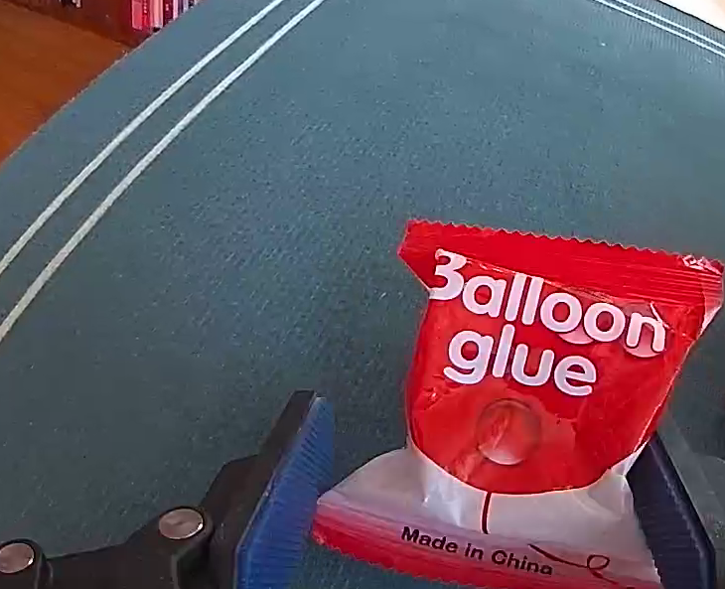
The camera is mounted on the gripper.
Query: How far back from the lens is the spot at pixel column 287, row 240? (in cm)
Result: It's 16.9 centimetres away.
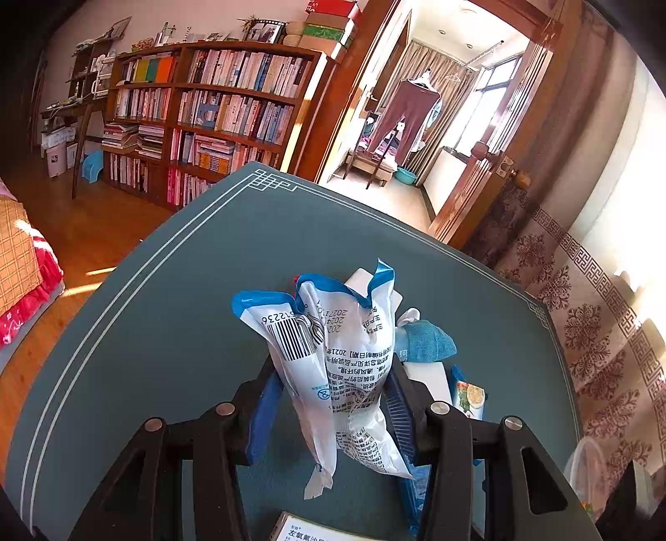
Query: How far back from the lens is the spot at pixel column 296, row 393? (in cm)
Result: It's 9.8 centimetres away.
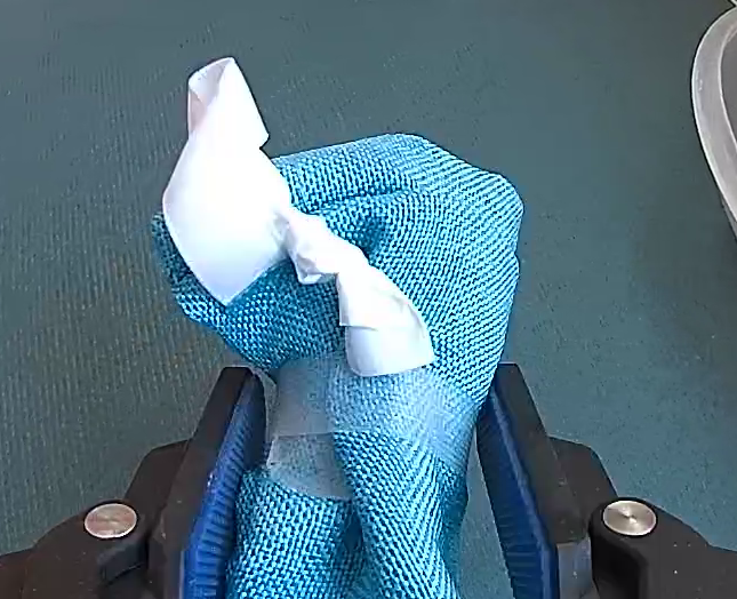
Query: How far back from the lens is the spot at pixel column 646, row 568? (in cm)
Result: It's 7.2 centimetres away.
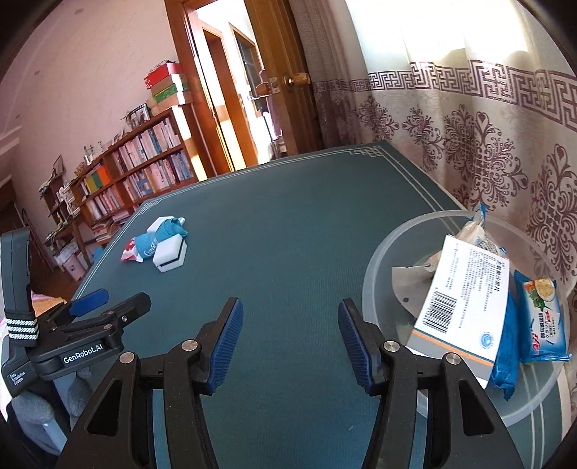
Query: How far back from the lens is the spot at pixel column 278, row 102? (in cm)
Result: It's 59.0 centimetres away.
